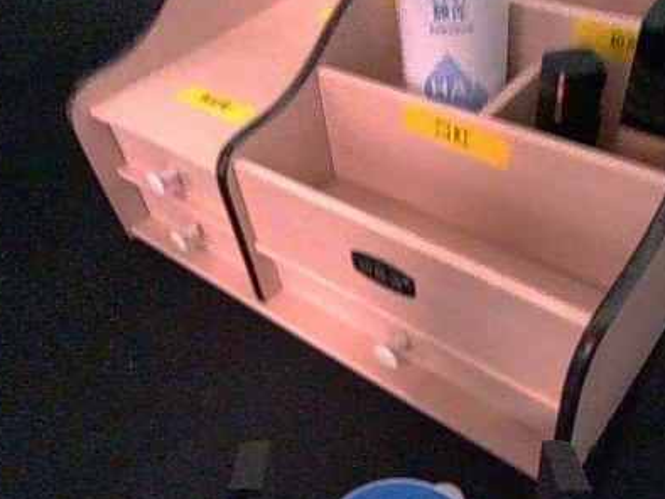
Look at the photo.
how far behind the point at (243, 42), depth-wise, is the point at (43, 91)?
Approx. 17.6 cm
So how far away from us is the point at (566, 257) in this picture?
Approx. 26.2 cm
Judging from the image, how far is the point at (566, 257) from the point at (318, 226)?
Approx. 10.0 cm
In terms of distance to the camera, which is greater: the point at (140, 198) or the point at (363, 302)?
The point at (140, 198)
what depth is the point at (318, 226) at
Approx. 26.5 cm
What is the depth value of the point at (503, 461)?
Approx. 26.1 cm
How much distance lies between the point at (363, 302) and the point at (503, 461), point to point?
Approx. 8.5 cm
